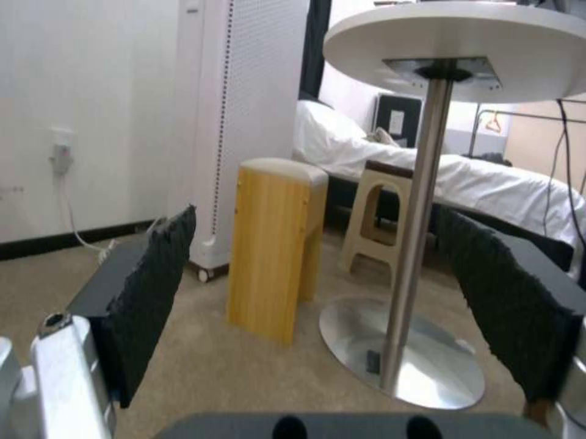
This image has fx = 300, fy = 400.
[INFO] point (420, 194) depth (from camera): 96.3 centimeters
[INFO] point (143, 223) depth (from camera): 157.7 centimeters
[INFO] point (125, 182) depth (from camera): 146.1 centimeters
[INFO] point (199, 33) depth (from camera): 110.7 centimeters
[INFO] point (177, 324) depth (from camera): 94.5 centimeters
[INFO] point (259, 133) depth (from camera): 130.0 centimeters
